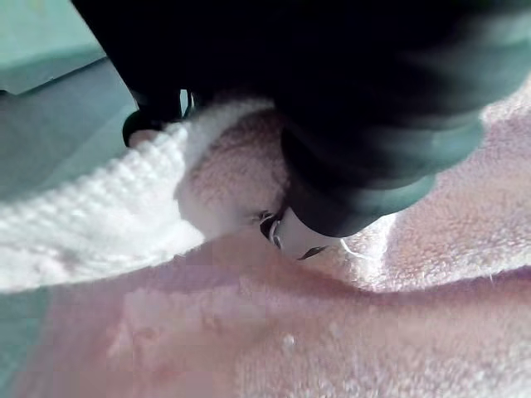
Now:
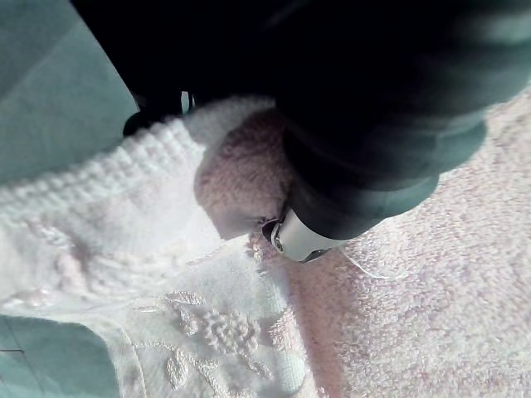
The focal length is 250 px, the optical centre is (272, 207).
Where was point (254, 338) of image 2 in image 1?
out of view
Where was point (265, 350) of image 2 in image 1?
out of view
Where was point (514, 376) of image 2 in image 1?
out of view
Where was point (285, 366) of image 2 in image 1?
out of view
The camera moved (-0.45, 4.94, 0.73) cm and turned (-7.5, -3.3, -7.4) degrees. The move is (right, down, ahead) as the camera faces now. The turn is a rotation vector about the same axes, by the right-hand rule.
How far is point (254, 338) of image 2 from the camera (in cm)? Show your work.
Same point in image 1: out of view, so can't triangulate
Depth ≈ 13.8 cm
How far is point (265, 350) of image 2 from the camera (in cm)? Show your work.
Same point in image 1: out of view, so can't triangulate
Depth ≈ 14.0 cm
